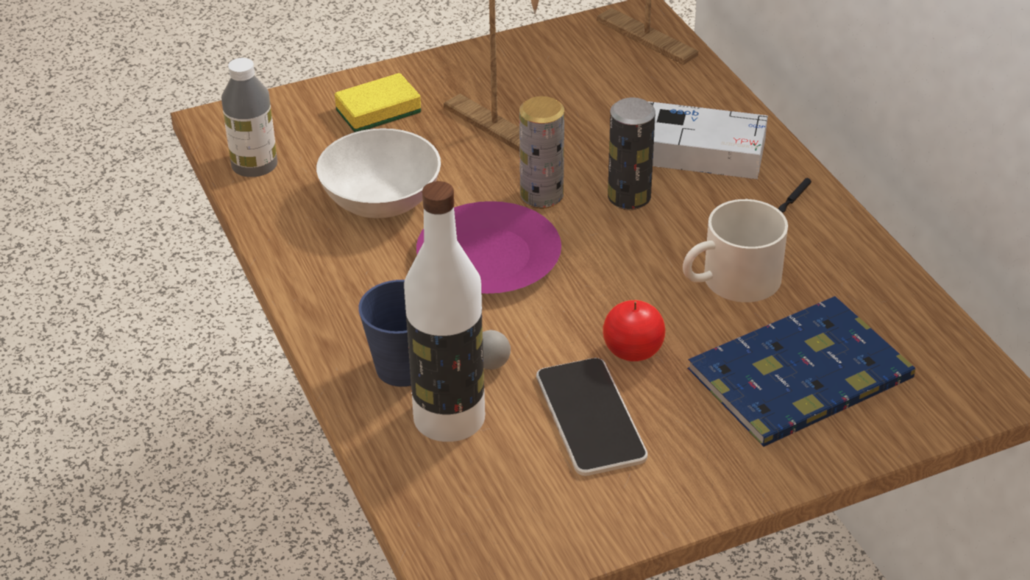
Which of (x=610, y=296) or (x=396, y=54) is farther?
(x=396, y=54)

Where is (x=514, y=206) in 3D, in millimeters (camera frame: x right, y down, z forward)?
(0, -101, 2060)

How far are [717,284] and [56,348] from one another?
1.343 metres

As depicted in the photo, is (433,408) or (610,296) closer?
(433,408)

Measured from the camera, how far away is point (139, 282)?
2.972 meters

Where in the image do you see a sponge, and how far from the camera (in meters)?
(377, 102), 2.208 meters

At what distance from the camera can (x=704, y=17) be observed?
8.210 ft

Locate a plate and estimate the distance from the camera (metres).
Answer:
(505, 243), 2.025 metres

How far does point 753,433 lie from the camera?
5.868 ft

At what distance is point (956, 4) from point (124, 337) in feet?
5.064

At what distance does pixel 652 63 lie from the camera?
7.609 feet

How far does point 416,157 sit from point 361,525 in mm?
680

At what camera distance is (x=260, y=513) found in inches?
100.98

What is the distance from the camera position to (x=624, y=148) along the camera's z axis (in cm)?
201.4

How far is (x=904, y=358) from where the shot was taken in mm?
1854

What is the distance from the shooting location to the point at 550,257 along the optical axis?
1989 mm

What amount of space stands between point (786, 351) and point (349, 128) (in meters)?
0.677

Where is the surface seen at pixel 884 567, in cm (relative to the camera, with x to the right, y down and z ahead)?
(53.0, 39.8, 245.1)
